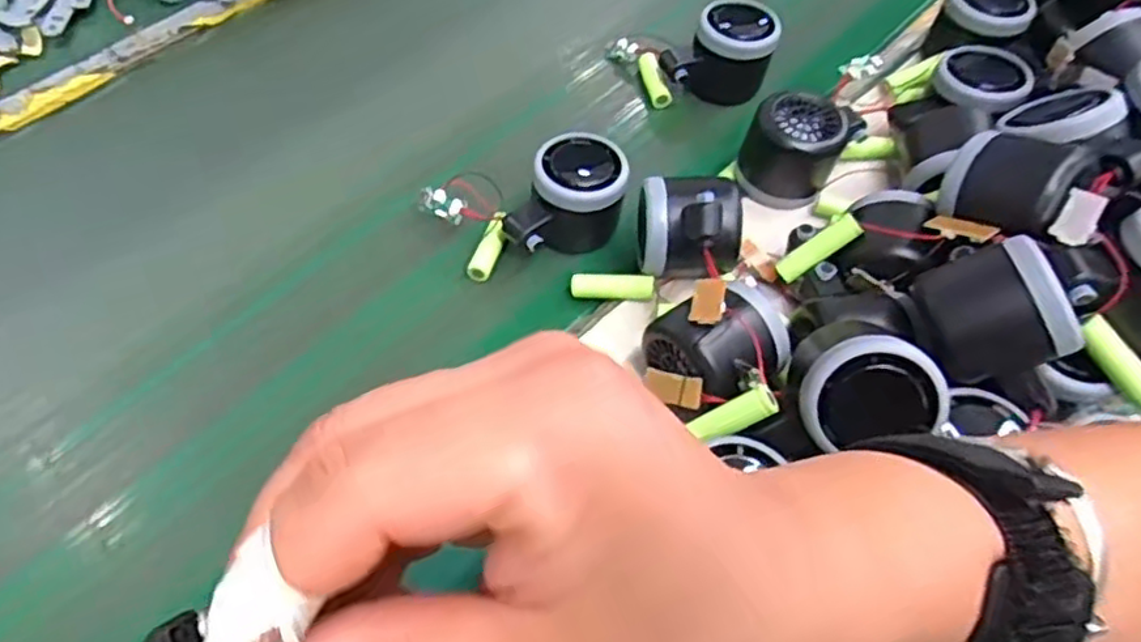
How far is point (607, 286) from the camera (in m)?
0.462
